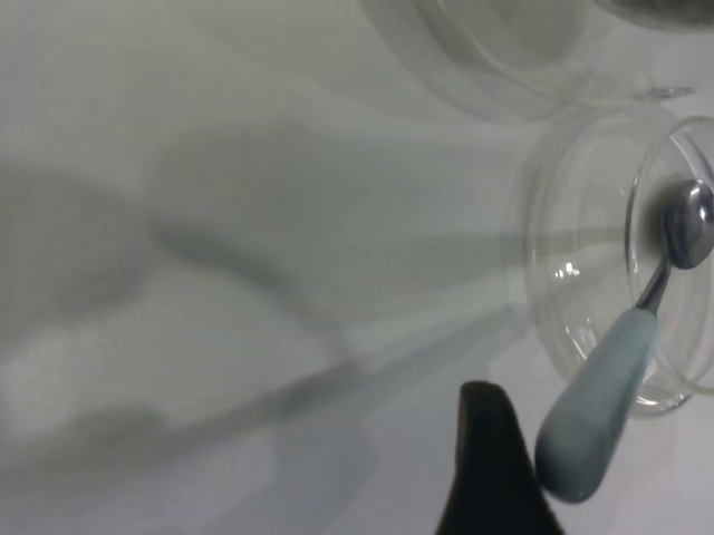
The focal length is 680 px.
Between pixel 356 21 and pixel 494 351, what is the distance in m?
0.086

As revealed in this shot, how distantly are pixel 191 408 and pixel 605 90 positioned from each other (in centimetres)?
15.2

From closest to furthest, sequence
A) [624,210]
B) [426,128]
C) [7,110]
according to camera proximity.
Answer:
[7,110] → [426,128] → [624,210]

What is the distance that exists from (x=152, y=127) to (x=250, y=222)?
0.083 ft

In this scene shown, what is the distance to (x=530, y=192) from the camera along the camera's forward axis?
185 mm

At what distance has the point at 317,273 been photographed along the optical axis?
0.145 meters

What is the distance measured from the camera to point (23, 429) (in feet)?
0.366

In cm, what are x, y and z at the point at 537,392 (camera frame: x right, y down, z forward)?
(4.6, 3.1, 18.3)

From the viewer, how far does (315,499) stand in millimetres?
142

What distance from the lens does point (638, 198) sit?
21.2cm

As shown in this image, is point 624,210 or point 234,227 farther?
point 624,210

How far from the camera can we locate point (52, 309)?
0.376 ft

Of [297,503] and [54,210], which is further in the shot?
[297,503]

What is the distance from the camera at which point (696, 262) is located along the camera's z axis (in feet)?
0.743

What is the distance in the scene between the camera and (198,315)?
0.129 meters

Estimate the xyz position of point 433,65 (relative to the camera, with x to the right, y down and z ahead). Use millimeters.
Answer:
(17, -51, 166)

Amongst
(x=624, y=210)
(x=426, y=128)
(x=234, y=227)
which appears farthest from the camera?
(x=624, y=210)

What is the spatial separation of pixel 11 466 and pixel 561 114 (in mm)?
158

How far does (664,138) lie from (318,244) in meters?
0.136

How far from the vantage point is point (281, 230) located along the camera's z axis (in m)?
0.140

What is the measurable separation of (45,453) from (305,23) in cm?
9.7

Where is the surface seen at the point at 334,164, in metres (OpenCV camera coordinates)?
(-0.007, -0.024, 0.149)

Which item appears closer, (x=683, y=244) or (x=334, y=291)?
(x=334, y=291)
